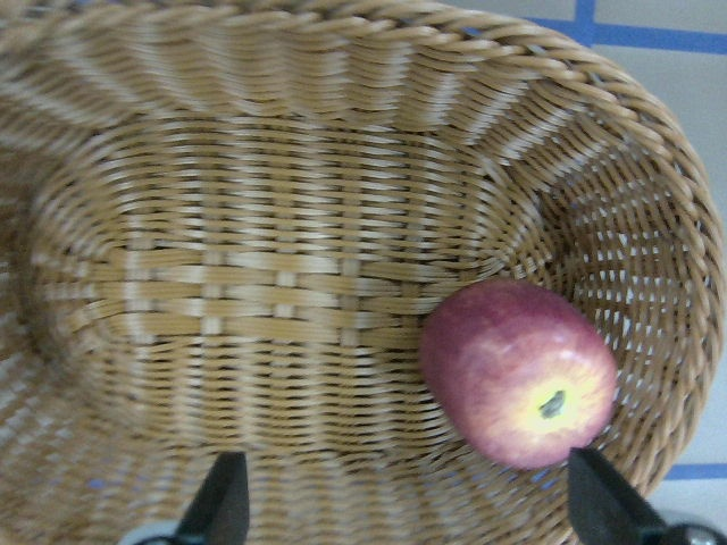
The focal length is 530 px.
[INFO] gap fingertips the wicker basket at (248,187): 145 mm
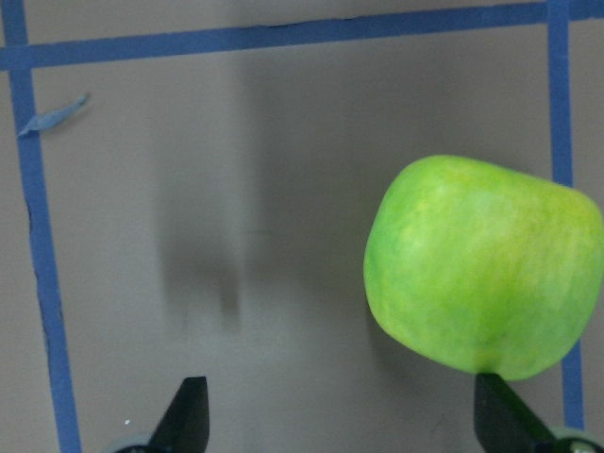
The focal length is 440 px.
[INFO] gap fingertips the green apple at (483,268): 66 mm
